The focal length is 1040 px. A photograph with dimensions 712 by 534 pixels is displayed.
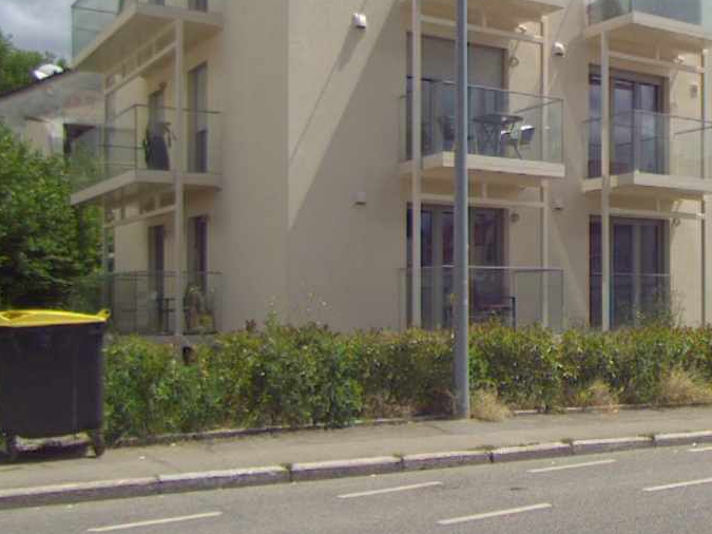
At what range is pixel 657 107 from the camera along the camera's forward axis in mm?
18069

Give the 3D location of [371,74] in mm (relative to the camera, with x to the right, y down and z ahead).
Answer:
(312, -3009, 17339)

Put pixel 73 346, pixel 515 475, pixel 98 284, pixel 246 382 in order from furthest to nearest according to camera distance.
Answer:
pixel 98 284, pixel 246 382, pixel 73 346, pixel 515 475

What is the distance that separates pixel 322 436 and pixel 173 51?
10.2 metres

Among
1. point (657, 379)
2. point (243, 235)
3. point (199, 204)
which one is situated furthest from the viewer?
point (199, 204)

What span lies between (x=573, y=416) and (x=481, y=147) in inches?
325

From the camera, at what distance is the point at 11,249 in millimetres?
28513

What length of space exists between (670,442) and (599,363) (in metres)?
2.94

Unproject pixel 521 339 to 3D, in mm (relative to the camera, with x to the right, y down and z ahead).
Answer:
(2148, 904, 13338)

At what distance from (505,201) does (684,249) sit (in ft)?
14.3

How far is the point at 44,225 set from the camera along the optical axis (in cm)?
2952

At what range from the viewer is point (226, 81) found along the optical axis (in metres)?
19.0

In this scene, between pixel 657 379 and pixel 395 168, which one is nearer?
pixel 657 379

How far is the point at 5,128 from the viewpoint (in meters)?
30.4

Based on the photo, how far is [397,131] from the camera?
1759 cm

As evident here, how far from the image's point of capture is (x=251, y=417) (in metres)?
11.7

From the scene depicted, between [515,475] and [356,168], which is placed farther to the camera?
[356,168]

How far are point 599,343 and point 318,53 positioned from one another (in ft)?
21.4

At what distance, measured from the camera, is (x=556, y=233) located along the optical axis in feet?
61.9

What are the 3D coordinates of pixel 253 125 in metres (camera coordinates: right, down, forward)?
(-1.58, -2.21, 17.68)

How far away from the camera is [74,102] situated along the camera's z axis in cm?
3566

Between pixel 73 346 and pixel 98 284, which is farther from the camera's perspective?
pixel 98 284

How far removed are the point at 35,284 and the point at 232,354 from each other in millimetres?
20173
